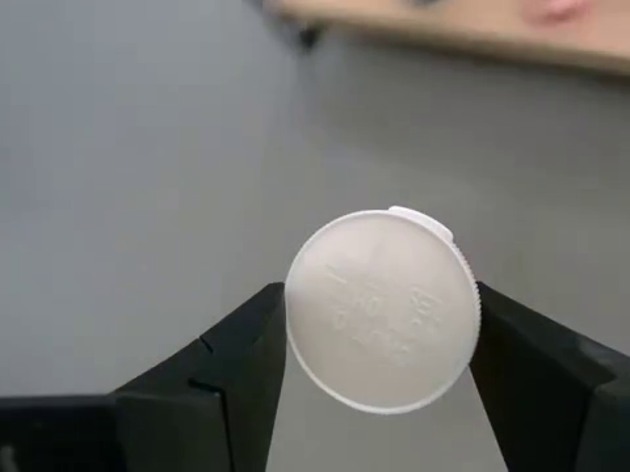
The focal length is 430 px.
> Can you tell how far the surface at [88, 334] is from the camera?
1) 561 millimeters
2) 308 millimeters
2)
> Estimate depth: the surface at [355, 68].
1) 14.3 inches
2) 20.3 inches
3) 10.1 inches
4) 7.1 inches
3)
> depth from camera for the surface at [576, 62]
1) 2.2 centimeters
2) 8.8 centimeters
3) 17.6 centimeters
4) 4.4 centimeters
3)
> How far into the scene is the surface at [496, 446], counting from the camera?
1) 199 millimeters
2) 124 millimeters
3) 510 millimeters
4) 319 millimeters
1)
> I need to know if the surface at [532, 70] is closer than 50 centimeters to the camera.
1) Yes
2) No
1)
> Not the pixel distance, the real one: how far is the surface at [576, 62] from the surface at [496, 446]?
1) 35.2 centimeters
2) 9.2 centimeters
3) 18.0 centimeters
3)
